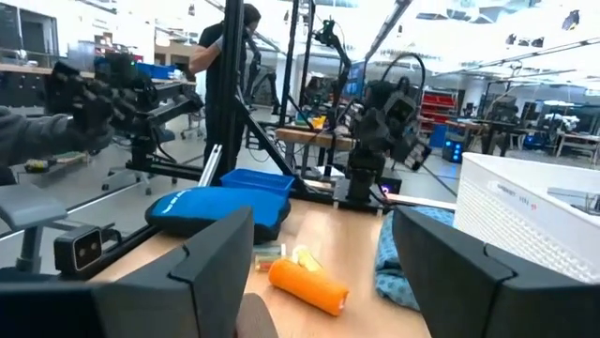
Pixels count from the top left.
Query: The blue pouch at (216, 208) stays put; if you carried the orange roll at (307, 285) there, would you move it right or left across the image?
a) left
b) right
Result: a
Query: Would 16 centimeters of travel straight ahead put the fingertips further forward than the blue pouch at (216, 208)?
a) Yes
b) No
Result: b
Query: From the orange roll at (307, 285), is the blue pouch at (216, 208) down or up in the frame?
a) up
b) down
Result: a
